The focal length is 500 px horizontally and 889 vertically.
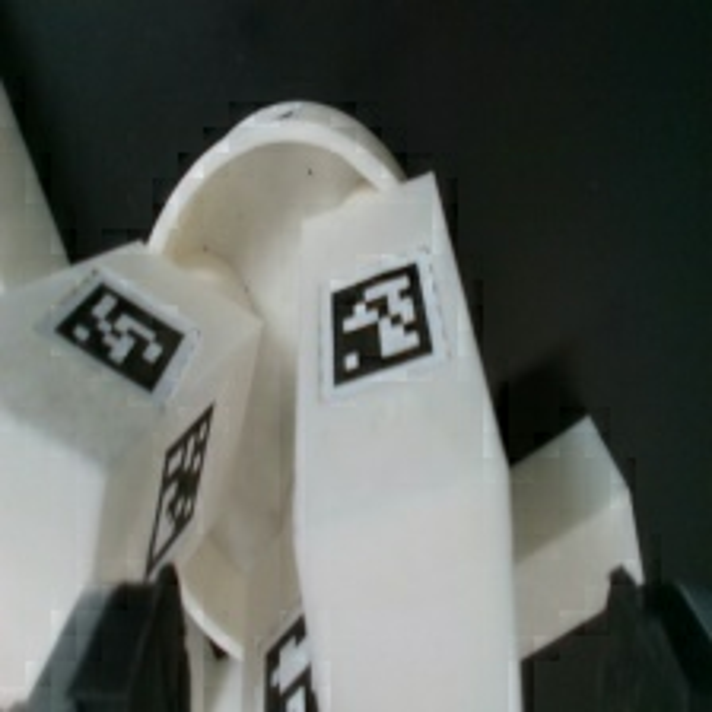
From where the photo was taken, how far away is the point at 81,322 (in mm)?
101

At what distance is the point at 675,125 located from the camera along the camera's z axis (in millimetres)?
160

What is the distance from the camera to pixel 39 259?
0.503ft

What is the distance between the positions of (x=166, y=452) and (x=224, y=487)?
0.152ft

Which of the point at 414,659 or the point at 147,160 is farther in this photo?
the point at 147,160

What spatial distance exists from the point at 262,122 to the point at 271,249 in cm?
3.0

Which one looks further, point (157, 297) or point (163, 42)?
point (163, 42)

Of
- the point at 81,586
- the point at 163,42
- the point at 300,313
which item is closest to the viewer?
the point at 81,586

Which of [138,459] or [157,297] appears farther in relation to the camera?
[157,297]

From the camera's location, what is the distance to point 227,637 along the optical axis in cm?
16.2

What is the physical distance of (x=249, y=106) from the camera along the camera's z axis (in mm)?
158

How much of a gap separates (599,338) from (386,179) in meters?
0.090

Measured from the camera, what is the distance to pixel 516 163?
0.162 metres

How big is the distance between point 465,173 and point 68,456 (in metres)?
0.123

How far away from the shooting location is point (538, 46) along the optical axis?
155 millimetres

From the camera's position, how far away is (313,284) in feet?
0.370

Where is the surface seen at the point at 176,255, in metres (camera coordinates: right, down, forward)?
(-0.052, -0.015, 0.141)

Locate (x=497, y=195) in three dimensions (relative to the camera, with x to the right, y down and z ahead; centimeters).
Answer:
(4.5, -2.9, 16.5)

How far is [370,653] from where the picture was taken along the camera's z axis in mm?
85

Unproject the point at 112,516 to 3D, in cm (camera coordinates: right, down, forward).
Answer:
(-4.2, 1.6, 8.5)

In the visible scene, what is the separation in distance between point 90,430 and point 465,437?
0.203ft

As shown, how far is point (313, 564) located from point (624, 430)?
144 millimetres

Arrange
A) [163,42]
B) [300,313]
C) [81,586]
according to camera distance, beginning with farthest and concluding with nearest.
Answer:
1. [163,42]
2. [300,313]
3. [81,586]
